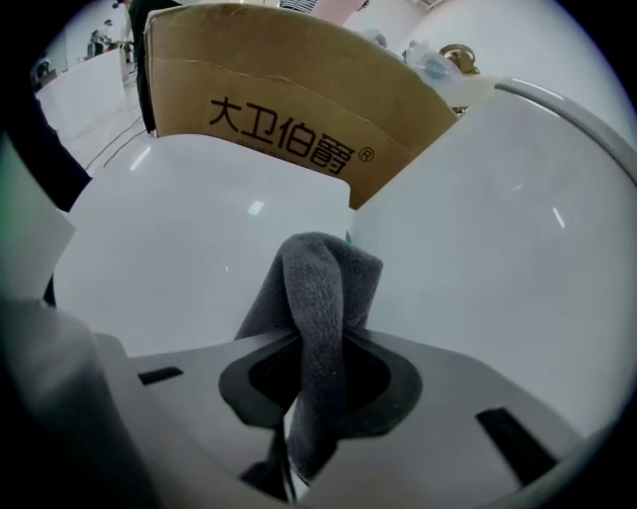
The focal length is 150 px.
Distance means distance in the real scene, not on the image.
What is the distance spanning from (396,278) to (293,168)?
0.222 metres

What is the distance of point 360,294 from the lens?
106mm

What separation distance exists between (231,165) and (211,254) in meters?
0.138

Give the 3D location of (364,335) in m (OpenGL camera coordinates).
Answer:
(0.027, -0.051, -0.085)

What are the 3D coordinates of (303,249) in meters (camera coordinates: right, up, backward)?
(-0.012, 0.003, -0.103)

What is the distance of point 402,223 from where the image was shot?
0.167m

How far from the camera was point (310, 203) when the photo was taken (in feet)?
0.709

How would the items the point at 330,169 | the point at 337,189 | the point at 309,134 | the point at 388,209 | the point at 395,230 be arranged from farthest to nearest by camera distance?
the point at 330,169
the point at 309,134
the point at 337,189
the point at 388,209
the point at 395,230

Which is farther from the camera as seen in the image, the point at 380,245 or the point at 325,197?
the point at 325,197

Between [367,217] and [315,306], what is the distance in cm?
19.8

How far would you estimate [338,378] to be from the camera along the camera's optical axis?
0.083 meters

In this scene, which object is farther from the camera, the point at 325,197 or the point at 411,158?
the point at 411,158

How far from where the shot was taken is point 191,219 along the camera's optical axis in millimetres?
159

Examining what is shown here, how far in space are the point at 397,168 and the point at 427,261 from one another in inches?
10.85

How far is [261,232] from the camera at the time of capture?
0.192 m

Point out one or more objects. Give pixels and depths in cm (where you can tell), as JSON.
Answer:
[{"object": "lid", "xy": [189, 249]}, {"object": "cloth", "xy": [321, 289], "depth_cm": 9.4}]

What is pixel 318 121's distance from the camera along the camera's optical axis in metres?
0.237

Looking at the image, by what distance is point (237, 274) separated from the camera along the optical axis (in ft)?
0.560
